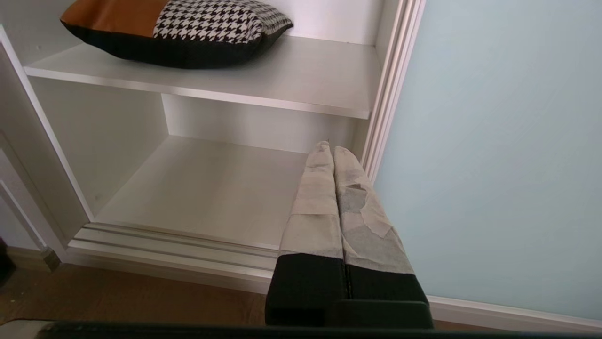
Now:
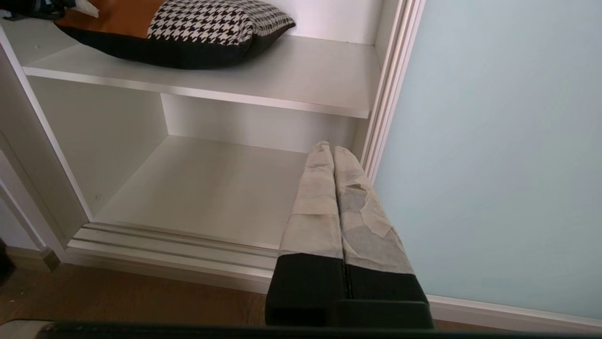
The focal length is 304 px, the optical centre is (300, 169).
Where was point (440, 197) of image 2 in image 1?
[442, 198]
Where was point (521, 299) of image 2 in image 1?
[521, 299]
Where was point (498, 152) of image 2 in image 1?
[499, 153]
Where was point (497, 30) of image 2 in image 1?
[499, 32]
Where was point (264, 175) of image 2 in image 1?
[264, 175]
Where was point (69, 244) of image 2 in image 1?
[70, 244]
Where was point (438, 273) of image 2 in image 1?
[439, 273]
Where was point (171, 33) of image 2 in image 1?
[178, 32]
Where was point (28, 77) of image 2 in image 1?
[29, 77]
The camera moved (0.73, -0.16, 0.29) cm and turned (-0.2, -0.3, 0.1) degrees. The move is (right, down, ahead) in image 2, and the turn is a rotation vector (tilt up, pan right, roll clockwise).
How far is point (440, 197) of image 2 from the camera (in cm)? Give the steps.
Same point in image 1: (442, 198)
Lens distortion: small
With the camera's turn undone = (442, 198) rotated by (0.2, 0.3, -0.1) degrees = (444, 197)
Shift in x = 444 - 440 = 4 px, too small to triangulate
Depth by eye: about 56.2 cm
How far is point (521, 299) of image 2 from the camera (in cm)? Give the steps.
Same point in image 1: (521, 299)
Lens distortion: too large to triangulate
Depth by eye: about 70.5 cm
